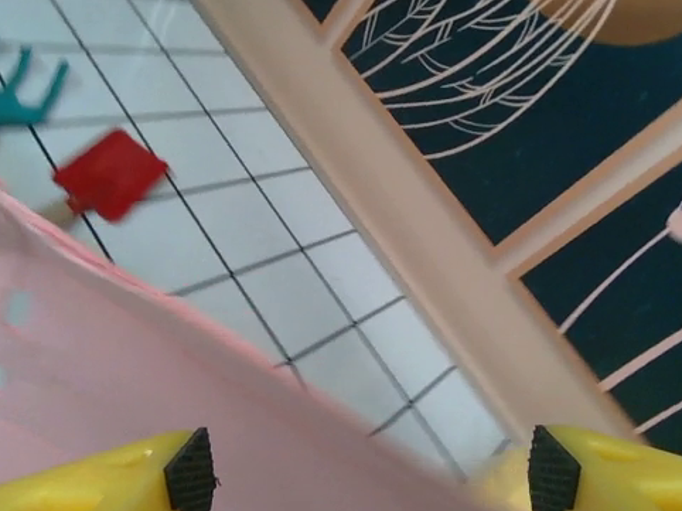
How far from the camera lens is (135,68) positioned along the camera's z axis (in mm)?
626

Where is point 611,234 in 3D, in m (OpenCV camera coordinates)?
(0.268, -0.021, 0.542)

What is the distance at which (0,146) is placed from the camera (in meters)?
0.474

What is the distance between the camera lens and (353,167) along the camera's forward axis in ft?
2.347

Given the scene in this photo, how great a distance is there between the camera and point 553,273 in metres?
0.588

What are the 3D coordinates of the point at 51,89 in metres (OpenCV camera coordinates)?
(-0.275, -0.157, 0.534)

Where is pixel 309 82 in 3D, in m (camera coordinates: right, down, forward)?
(-0.041, -0.224, 0.726)

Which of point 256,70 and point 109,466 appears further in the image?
point 256,70

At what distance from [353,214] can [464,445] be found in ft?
0.985

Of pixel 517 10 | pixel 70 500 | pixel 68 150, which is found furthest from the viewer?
pixel 517 10

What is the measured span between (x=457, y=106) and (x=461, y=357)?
289 millimetres

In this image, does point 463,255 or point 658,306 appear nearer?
point 658,306

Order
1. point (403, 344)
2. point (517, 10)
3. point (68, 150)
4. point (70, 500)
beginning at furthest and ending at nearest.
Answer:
point (403, 344)
point (517, 10)
point (68, 150)
point (70, 500)

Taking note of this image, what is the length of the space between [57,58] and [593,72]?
1.734 ft

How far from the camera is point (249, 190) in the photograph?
619 millimetres

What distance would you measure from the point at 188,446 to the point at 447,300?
611 millimetres

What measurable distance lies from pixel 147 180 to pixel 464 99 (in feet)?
1.114

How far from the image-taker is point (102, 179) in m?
0.502

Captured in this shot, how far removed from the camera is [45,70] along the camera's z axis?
55.1 centimetres

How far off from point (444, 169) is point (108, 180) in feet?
1.165

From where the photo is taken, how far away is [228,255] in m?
0.550

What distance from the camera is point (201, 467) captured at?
91 millimetres

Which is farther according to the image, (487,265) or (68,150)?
(487,265)
